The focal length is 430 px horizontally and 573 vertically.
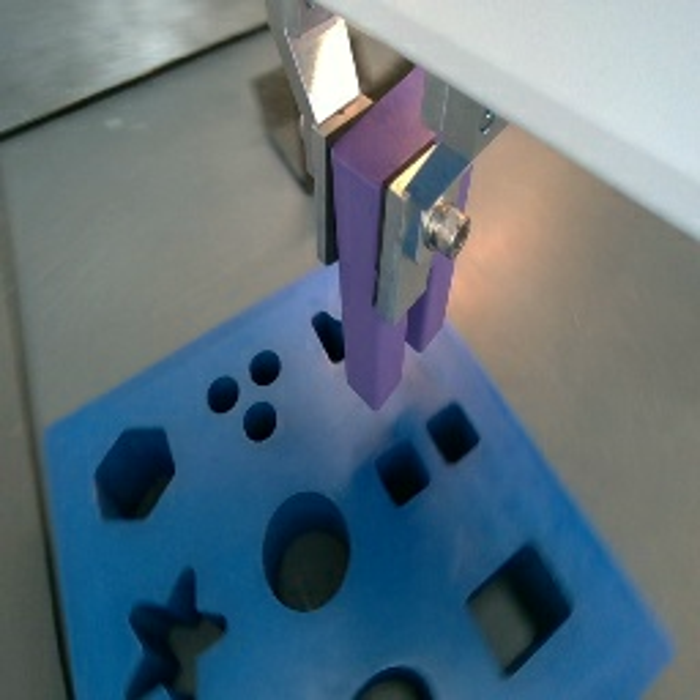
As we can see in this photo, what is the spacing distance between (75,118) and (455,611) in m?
0.511

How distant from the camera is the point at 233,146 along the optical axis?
0.428 meters

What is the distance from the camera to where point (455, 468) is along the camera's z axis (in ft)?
0.726

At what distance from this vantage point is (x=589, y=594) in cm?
19.3

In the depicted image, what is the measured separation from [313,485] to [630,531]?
0.193 metres

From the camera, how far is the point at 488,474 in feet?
0.721

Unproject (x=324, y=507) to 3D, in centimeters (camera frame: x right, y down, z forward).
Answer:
(-0.9, 6.1, 22.8)

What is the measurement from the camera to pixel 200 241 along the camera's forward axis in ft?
1.213

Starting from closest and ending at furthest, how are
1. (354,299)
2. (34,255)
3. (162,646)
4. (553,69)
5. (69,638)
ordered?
1. (553,69)
2. (354,299)
3. (69,638)
4. (162,646)
5. (34,255)

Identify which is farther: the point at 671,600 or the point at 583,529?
the point at 671,600

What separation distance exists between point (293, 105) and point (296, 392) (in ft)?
0.898

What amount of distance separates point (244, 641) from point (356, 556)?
0.057 m

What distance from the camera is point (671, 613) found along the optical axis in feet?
0.770

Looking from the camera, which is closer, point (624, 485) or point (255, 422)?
point (255, 422)

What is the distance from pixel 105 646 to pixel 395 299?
6.89 inches

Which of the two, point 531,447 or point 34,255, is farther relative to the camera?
point 34,255

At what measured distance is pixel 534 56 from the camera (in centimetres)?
6.5

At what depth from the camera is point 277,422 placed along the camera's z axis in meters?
0.236

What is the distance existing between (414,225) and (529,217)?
30.7 centimetres

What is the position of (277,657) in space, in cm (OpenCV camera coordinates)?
(-2.8, 10.0, 18.6)

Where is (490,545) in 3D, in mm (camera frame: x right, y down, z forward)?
(71, 69, 204)

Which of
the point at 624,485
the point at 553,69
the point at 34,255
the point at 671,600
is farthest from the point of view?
the point at 34,255

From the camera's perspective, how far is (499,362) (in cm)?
30.8
